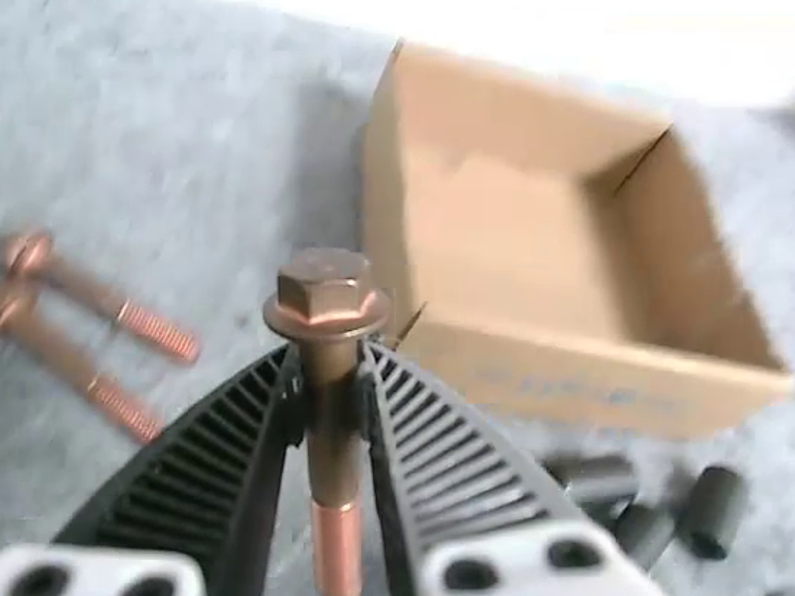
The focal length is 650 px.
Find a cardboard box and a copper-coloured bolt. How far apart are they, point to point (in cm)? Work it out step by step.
Cardboard box: pixel (541, 242), depth ≈ 33.4 cm
Copper-coloured bolt: pixel (26, 253), depth ≈ 22.3 cm
Offset across the image ≈ 20.9 cm
Depth offset = 33.4 − 22.3 = 11.1 cm
Distance = √(offset across the image² + depth offset²) = √(20.9² + 11.1²) = 23.7 cm
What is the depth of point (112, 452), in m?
0.205
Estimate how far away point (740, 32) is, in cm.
44.4
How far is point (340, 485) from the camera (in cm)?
12.4
